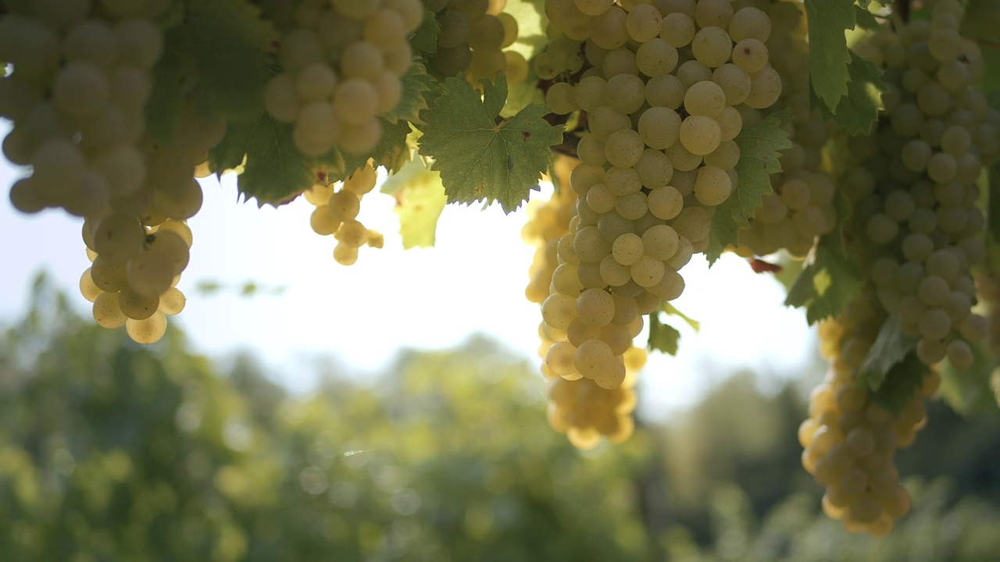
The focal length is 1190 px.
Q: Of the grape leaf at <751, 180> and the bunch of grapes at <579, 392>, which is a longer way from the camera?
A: bunch of grapes
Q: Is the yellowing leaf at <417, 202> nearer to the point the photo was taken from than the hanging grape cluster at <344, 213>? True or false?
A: false
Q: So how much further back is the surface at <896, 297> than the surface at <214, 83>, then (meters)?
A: 0.159
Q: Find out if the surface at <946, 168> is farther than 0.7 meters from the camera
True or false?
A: false
